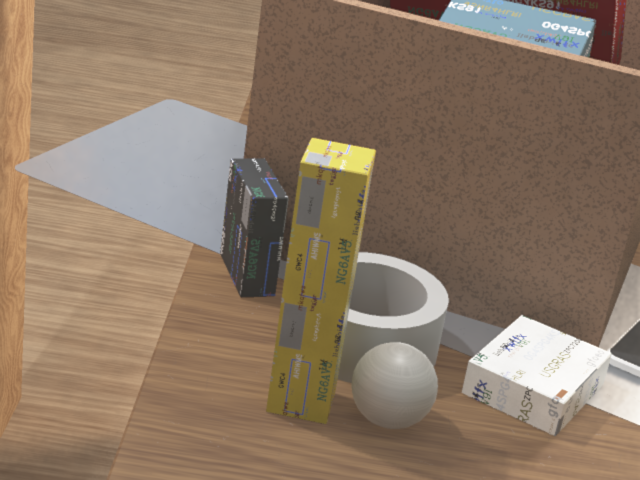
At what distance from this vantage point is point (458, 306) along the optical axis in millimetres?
1009

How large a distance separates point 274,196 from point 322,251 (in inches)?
6.33

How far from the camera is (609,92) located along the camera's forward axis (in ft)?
2.95

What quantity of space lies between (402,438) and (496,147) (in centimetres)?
22.7

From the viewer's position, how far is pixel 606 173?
0.92 meters

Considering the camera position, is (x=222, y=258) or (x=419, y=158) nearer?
(x=419, y=158)

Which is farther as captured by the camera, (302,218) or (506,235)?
(506,235)

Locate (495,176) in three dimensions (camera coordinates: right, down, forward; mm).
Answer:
(128, -46, 954)

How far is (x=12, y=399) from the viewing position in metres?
1.89

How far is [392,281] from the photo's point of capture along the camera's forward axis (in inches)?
38.13

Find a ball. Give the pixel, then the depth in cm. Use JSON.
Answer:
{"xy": [394, 385], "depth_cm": 83.3}

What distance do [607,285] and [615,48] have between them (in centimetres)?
31.4

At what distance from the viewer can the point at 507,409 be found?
0.90 m

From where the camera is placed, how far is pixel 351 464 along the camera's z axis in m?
0.83

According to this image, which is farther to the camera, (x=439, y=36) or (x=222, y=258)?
(x=222, y=258)

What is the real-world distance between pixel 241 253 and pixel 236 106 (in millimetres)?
2105

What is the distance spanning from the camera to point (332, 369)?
841mm

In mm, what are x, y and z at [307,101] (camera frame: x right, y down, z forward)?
(-9, -104, 986)
